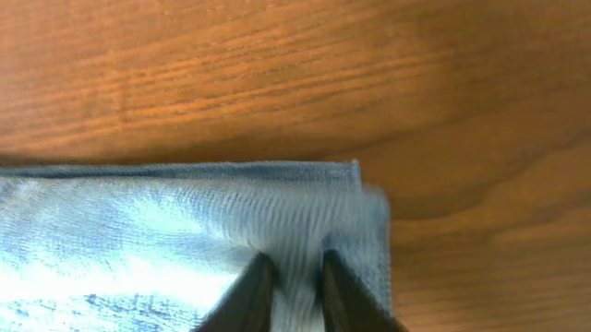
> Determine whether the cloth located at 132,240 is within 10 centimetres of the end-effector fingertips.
yes
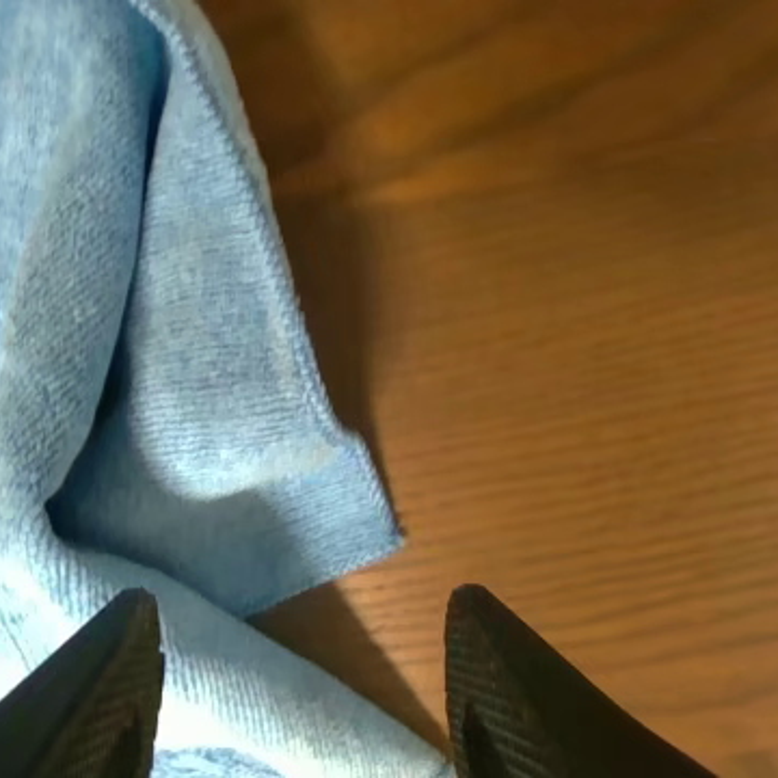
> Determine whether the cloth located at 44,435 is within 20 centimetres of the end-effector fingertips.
yes
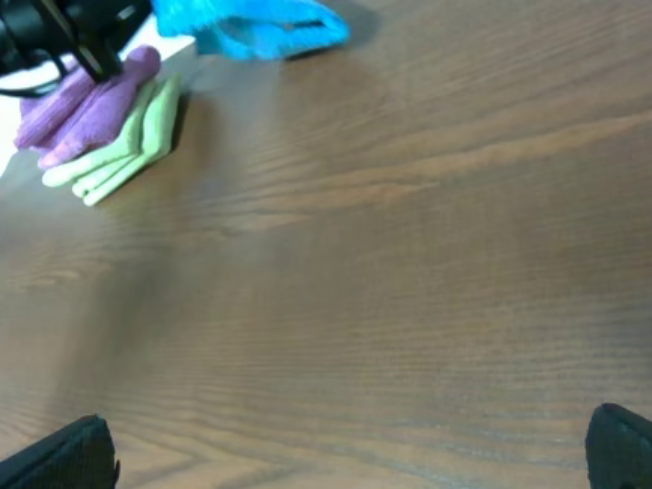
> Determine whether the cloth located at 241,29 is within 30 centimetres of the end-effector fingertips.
no
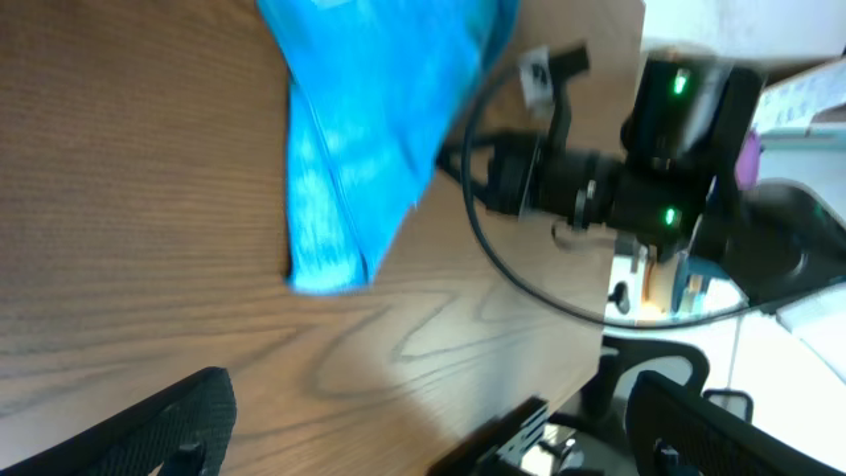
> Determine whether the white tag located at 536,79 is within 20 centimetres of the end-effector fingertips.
no
